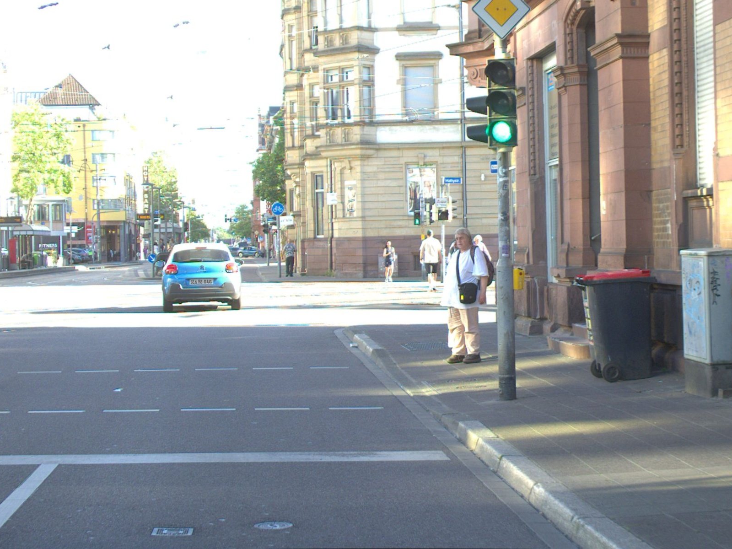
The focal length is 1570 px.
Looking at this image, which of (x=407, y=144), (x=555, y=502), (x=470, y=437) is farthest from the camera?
(x=407, y=144)

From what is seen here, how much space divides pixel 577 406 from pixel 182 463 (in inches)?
169

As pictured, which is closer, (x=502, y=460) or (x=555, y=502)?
(x=555, y=502)

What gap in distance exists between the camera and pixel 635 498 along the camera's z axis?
9168mm

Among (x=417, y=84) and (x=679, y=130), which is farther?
(x=417, y=84)

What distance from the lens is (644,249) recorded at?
1675 cm

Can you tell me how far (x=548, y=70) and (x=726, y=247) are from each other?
770 cm

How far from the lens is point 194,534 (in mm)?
8534

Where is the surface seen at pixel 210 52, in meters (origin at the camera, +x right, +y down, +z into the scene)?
(-5.89, -8.36, 59.42)

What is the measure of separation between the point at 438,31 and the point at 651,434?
54128mm

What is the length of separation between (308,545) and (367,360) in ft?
40.3

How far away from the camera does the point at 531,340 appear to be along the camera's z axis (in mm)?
21831

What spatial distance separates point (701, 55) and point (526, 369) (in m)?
4.14

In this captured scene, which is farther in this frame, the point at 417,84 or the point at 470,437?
the point at 417,84

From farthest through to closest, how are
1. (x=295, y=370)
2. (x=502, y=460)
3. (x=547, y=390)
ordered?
(x=295, y=370) → (x=547, y=390) → (x=502, y=460)

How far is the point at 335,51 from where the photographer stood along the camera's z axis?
6544 centimetres

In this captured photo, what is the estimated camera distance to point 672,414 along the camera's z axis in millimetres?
12794

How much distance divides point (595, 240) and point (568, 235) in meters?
2.49

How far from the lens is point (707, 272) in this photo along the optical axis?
45.1 feet

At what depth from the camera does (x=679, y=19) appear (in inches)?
634

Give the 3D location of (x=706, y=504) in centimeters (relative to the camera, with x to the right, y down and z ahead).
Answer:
(190, 128, 876)

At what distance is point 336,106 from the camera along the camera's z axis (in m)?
65.7

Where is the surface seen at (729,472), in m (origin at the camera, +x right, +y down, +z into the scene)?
(2.28, 1.23, 9.80)
